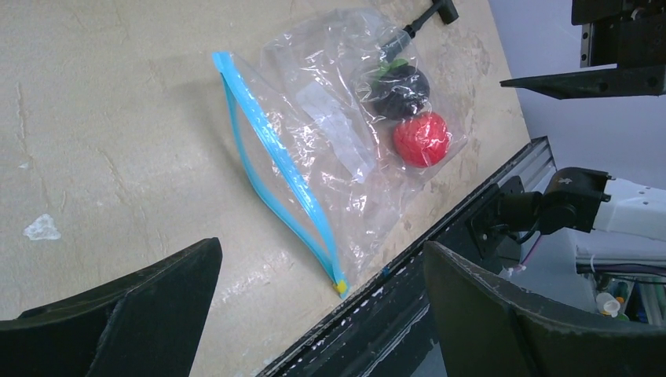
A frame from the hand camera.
To set a cup at the far right of the pair in the image, next to which object should it go, the smooth red round fruit at pixel (x=422, y=137) or the teal zip strip at pixel (x=239, y=96)? Answer: the smooth red round fruit
If my eyes are on the teal zip strip at pixel (x=239, y=96) and I'm where the camera is, should I glance right or left to spot the smooth red round fruit at pixel (x=422, y=137)? Answer: right
A helper must lay a rope straight from the camera to one object. Which requires the longest rope, the smooth red round fruit at pixel (x=422, y=137) or the teal zip strip at pixel (x=239, y=96)? Answer: the smooth red round fruit
